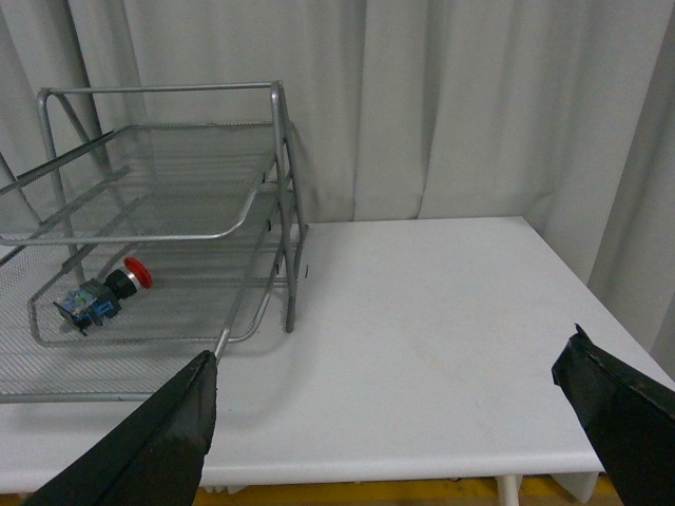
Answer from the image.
(1) depth of the spot at pixel (x=388, y=164)
Tell me briefly.
Solution: Depth: 0.679 m.
(2) Quick one: depth of the rack at (x=285, y=211)? Tell me briefly.
Solution: Roughly 0.498 m.
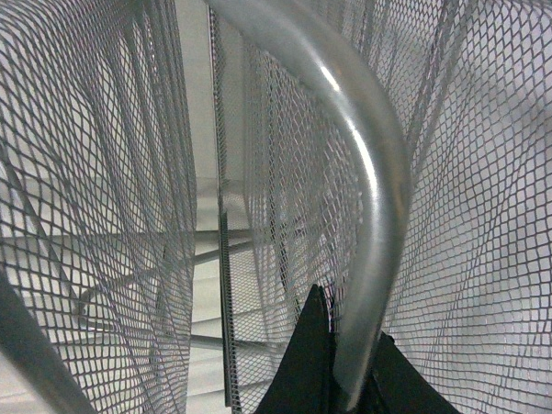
(3) depth of the rack at (x=375, y=196)
Tell me briefly.
Solution: Depth: 0.075 m.
(4) Quick one: depth of the spot at pixel (x=372, y=167)? Tell me briefly.
Solution: Roughly 0.074 m.
